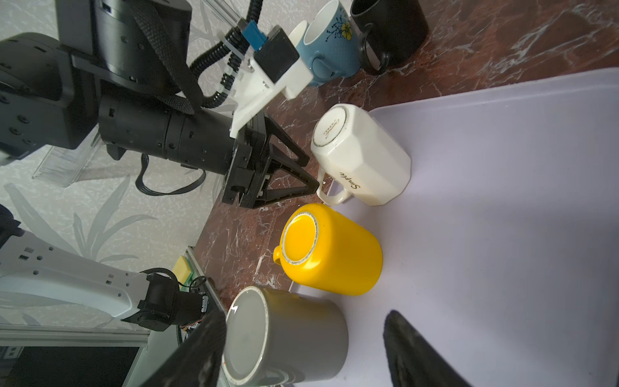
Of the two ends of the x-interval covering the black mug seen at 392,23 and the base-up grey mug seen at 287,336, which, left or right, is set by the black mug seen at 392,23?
right
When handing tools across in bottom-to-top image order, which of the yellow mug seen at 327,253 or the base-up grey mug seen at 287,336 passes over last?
the yellow mug
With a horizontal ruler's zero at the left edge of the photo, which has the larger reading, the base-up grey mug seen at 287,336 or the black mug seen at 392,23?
the black mug
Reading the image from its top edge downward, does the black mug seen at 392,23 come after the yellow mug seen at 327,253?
no
